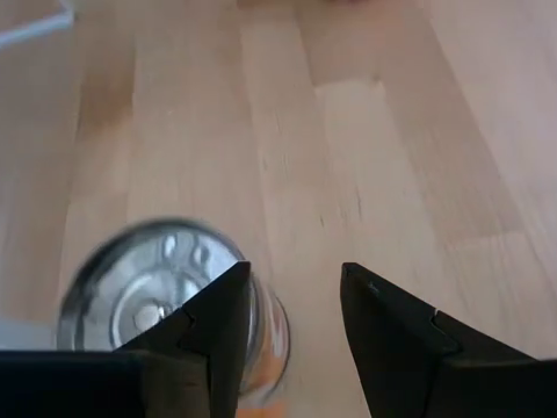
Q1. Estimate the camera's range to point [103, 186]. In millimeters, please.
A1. Approximately 268 mm.

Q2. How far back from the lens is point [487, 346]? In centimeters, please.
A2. Approximately 6.3 cm.

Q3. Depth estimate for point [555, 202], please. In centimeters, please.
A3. Approximately 21.9 cm.

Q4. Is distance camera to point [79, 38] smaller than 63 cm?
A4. Yes.

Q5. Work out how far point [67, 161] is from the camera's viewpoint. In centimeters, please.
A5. Approximately 28.3 cm.

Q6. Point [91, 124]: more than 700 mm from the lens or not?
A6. No.

